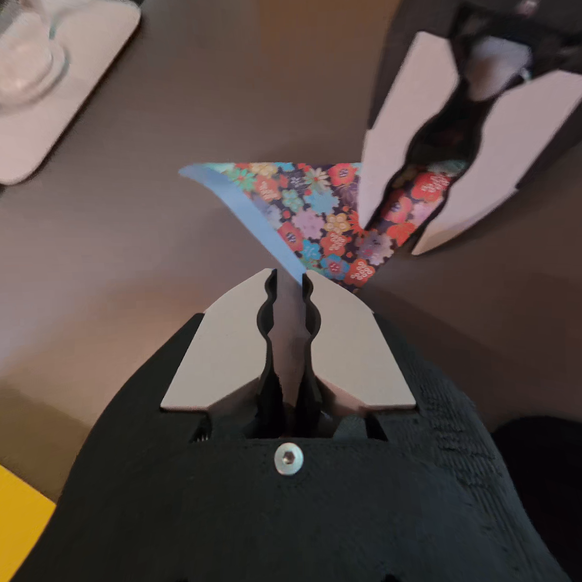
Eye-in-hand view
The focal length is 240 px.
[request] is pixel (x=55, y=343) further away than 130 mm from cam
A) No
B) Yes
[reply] B) Yes
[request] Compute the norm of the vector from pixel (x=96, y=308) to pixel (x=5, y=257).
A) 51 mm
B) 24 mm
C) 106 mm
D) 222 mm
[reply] C) 106 mm
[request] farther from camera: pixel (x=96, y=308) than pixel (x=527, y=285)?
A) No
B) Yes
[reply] B) Yes
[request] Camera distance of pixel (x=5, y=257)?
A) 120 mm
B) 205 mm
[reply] B) 205 mm
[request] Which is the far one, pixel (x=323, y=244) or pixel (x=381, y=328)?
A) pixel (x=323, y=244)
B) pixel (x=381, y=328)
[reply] A) pixel (x=323, y=244)
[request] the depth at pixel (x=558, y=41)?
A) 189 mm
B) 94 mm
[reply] B) 94 mm
